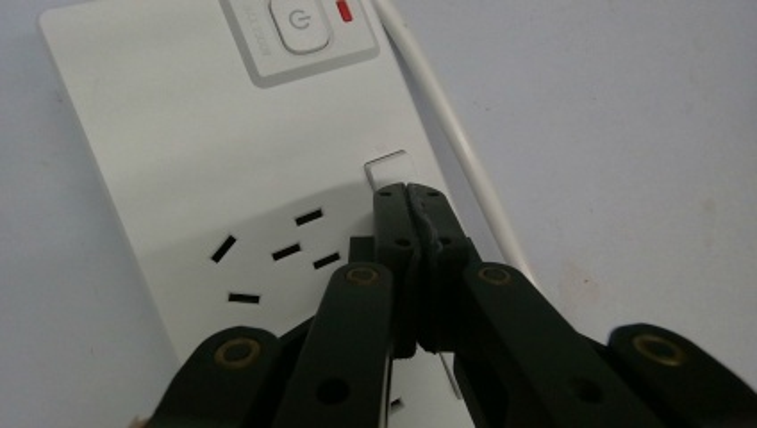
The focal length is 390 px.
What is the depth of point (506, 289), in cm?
7.0
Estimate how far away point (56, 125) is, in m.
0.111
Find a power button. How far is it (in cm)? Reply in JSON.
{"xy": [304, 41], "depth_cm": 10.7}
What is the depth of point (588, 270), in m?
0.156
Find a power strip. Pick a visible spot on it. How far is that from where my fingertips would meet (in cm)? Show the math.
Where the fingertips would meet: at (413, 221), depth ≈ 11.2 cm
Power strip: at (240, 97), depth ≈ 10.3 cm
Forward = object depth - fingertip depth = 10.3 - 11.2 = -0.9 cm
Right of the fingertips ≈ -4.7 cm
Down from the fingertips ≈ -3.3 cm
Distance = √(forward² + right² + down²) = √((-0.9)² + (-4.7)² + (-3.3)²) = 5.8 cm
